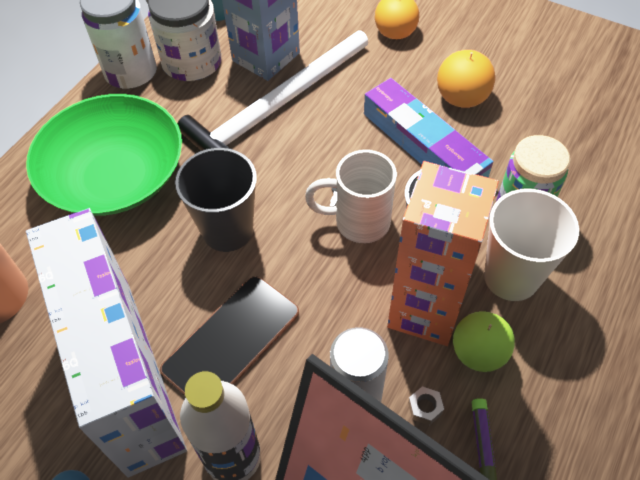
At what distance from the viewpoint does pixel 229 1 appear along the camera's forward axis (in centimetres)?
92.8

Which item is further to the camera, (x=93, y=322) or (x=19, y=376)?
(x=19, y=376)

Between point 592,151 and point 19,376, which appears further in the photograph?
point 592,151

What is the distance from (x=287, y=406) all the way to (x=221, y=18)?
2.048ft

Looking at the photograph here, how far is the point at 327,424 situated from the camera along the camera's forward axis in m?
0.565

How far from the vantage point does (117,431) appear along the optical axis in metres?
0.607

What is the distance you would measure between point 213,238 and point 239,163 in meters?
0.093

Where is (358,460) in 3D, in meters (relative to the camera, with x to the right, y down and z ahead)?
(0.031, 0.178, 0.563)

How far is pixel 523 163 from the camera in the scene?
2.559ft

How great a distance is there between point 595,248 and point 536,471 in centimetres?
28.7

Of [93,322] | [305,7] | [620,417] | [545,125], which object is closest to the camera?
[93,322]

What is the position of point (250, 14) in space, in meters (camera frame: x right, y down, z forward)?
(-0.091, -0.296, 0.918)

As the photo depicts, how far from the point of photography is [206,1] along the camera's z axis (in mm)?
929

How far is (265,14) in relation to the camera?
912 mm

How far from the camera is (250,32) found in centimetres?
94.6

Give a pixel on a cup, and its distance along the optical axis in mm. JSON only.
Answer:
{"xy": [219, 189], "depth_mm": 848}

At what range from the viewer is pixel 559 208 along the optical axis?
0.748 metres

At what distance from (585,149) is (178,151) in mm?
530

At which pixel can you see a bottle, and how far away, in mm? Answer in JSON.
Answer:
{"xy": [220, 427], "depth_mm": 579}
